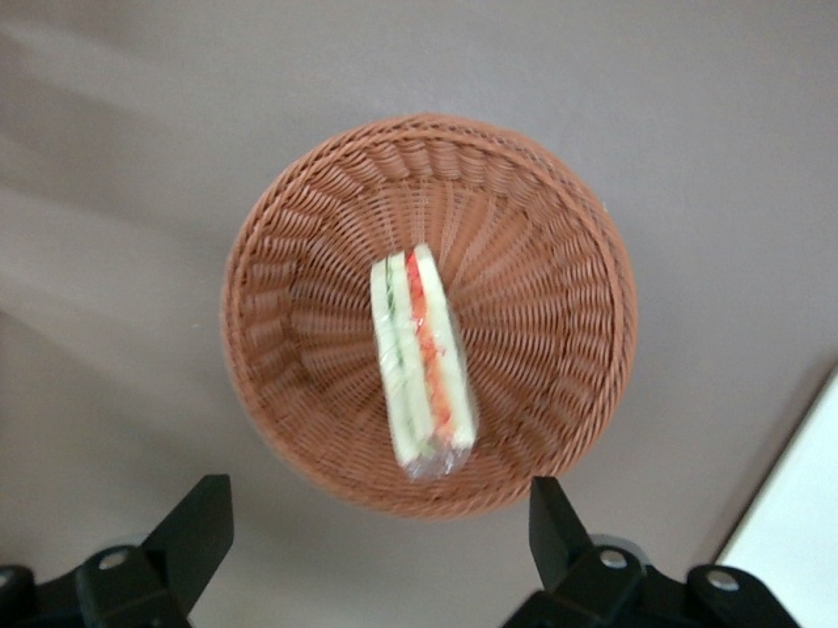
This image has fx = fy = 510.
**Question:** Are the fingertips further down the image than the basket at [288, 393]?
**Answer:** yes

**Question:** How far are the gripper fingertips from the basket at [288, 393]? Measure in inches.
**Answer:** 10.1 inches

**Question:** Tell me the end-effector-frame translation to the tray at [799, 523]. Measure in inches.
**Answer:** 13.2 inches right, 6.4 inches down and 9.5 inches forward

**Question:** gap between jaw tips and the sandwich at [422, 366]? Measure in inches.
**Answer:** 6.1 inches

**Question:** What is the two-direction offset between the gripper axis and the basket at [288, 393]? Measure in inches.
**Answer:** 3.6 inches left and 1.7 inches down

